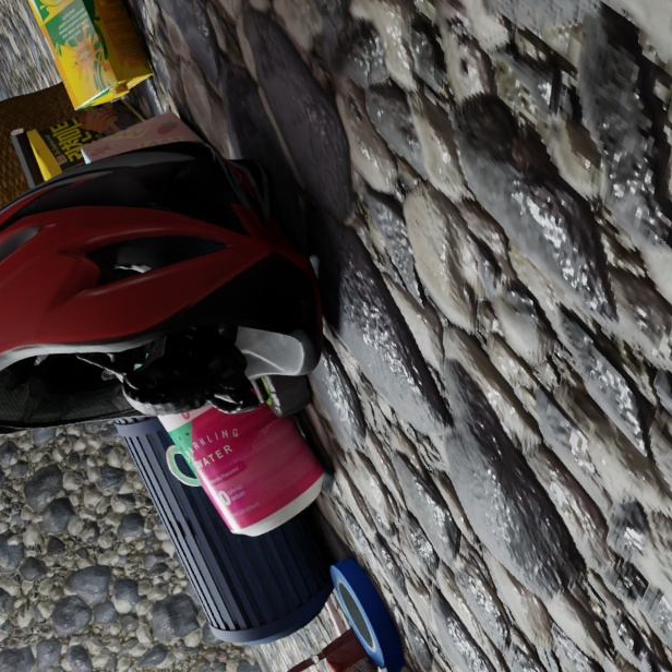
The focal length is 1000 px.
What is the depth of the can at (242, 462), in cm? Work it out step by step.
Endpoints: (170, 469), (324, 471)
True span: about 12.2 cm
Apparent span = sqrt((324 - 170)^2 + (471 - 469)^2) = 154 px
Distance = focal length * true span / apparent span = 1000 * 12.2 / 154 = 79.2 cm
